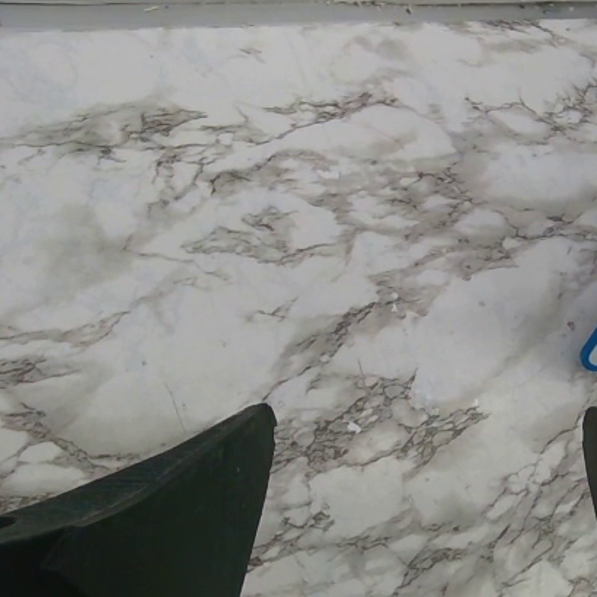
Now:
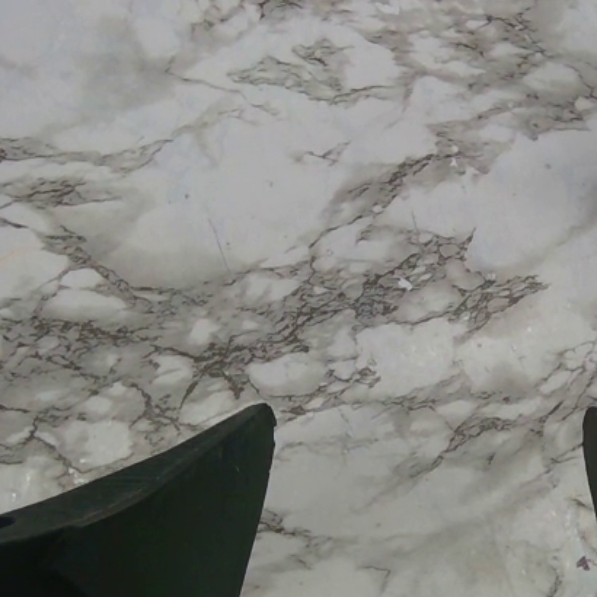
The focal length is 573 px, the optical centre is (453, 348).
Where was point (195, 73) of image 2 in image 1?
[152, 248]
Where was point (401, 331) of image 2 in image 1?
[352, 473]
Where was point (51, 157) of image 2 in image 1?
[13, 339]
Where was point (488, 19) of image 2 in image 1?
[419, 176]
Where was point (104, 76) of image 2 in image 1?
[65, 258]
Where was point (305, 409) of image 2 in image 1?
[261, 560]
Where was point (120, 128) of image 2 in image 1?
[80, 305]
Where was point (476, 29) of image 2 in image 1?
[409, 186]
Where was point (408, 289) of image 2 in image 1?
[357, 431]
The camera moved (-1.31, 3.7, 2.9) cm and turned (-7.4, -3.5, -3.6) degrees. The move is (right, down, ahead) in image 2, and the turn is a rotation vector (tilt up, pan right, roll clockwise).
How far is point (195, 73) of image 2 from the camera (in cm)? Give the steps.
Match in image 1: (152, 248)
Lens distortion: small
Corrected for the turn = (152, 248) rotated by (7.4, 3.5, 3.6) degrees = (195, 156)
Disparity in y = 156 - 73 = 83 px
Pixels from centre = 156 - 348 = -192 px
Depth = (focal length · move down - pixels from centre · move ahead) / disparity = (573 · 3.7 - (-192) · 2.9) / 83 = (2120.1 - (-556.8)) / 83 = 2676.9 / 83 = 32.3 cm
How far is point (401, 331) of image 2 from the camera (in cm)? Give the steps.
Match in image 1: (352, 473)
Lens distortion: small
Corrected for the turn = (352, 473) rotated by (7.4, 3.5, 3.6) degrees = (384, 391)
Disparity in y = 391 - 331 = 60 px
Pixels from centre = 391 - 348 = 43 px
Depth = (focal length · move down - pixels from centre · move ahead) / disparity = (573 · 3.7 - 43 · 2.9) / 60 = (2120.1 - 124.7) / 60 = 1995.4 / 60 = 33.3 cm
